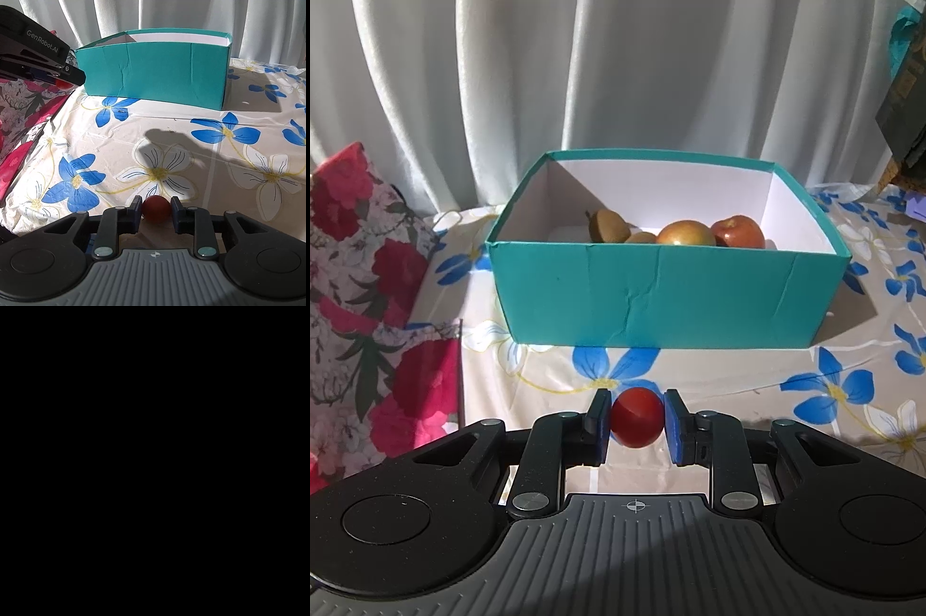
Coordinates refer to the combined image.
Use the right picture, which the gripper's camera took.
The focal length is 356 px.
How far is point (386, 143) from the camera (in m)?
0.393
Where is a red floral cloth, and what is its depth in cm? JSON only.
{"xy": [339, 294], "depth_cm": 26.1}
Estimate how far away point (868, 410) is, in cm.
26.6
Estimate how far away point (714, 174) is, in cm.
40.5
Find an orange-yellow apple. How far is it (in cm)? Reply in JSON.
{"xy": [686, 233], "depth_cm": 32.9}
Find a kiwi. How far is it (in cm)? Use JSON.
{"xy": [606, 224], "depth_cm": 39.9}
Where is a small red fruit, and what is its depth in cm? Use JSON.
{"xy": [637, 417], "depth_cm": 12.5}
